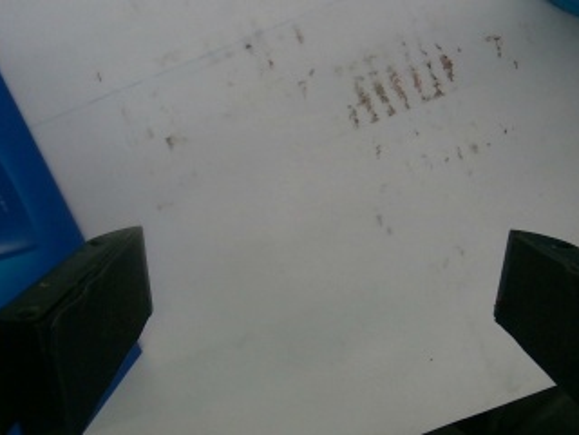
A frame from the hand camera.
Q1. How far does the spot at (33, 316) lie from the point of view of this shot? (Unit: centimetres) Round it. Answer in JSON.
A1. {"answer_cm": 6}

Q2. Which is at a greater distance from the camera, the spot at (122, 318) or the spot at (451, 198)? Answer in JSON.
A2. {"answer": "spot at (451, 198)"}

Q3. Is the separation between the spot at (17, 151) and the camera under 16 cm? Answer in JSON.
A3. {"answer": false}

